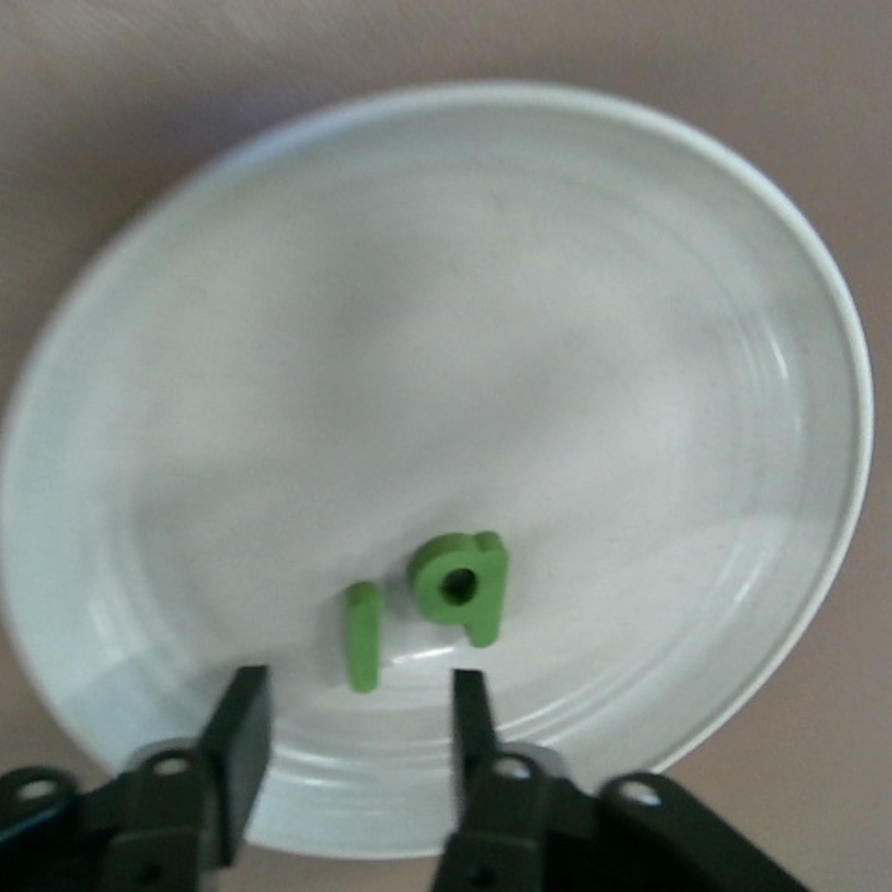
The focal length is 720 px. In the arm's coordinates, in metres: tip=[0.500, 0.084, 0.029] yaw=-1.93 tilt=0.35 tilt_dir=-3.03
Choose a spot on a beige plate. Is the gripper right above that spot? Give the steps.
Beige plate: pixel (426, 281)
Where the gripper would land: (353, 642)
Offset right in the picture ≈ 0.020 m
Offset up in the picture ≈ 0.091 m
Picture right, in the arm's axes = (cos(yaw), sin(yaw)) = (cos(-1.93), sin(-1.93)) = (-0.352, -0.936)
Picture up, in the arm's axes = (-sin(yaw), cos(yaw)) = (0.936, -0.352)
Move = offset right * picture right + offset up * picture up = 0.020 * (-0.352, -0.936) + 0.091 * (0.936, -0.352) = (0.078, -0.051) m
Target = tip + move = (0.500, 0.084) + (0.078, -0.051) = (0.578, 0.033) m
Length of the move = sqrt(0.078^2 + (-0.051)^2) = 0.093 m
Lined up (within 0.02 m)? 0.093 >= 0.02, so no
